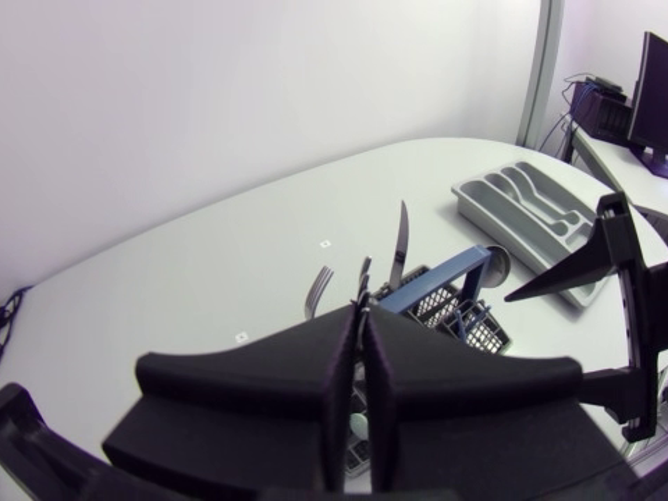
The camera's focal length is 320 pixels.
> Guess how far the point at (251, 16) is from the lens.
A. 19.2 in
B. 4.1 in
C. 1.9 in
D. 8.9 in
A
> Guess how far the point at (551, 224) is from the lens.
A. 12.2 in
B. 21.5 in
B
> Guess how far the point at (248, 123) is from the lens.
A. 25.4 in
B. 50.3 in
A
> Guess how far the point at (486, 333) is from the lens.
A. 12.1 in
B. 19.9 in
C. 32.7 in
A
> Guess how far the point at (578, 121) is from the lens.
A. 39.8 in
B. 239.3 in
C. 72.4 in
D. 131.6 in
A
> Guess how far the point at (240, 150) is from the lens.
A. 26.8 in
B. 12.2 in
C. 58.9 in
A
